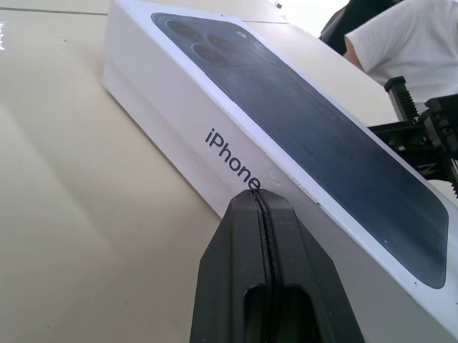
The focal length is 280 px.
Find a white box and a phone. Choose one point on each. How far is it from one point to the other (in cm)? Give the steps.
White box: pixel (202, 101), depth ≈ 10.3 cm
Phone: pixel (266, 96), depth ≈ 12.8 cm
Difference across the image ≈ 2.8 cm
Depth difference = 12.8 − 10.3 = 2.5 cm
Distance = √(difference across the image² + depth difference²) = √(2.8² + 2.5²) = 3.8 cm
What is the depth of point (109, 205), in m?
0.108
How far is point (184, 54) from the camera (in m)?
0.113
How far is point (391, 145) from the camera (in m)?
0.174
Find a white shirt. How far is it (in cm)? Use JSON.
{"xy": [409, 42], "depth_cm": 82.1}
